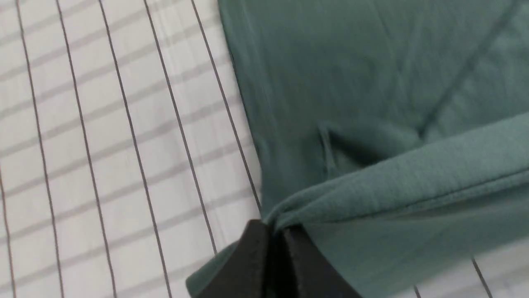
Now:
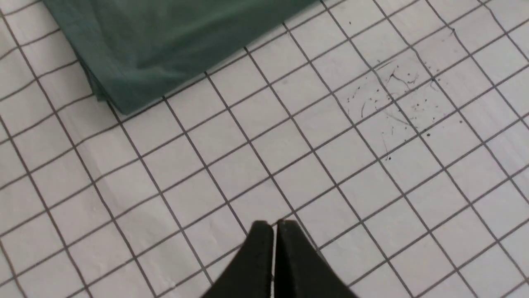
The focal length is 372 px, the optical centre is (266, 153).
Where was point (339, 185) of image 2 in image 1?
out of view
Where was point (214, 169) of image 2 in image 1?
out of view
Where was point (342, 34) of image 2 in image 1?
out of view
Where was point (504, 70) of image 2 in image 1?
out of view
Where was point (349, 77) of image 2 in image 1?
out of view
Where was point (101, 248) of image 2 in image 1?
out of view
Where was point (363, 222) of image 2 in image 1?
out of view
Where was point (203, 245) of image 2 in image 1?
out of view
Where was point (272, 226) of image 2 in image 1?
on the gripper
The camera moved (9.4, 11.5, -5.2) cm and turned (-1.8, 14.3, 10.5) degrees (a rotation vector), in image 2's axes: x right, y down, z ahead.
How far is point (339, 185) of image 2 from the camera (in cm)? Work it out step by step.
Match in image 1: out of view, so can't triangulate
Depth ≈ 34.9 cm
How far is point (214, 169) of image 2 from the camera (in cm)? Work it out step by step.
Match in image 1: out of view, so can't triangulate
Depth ≈ 35.0 cm
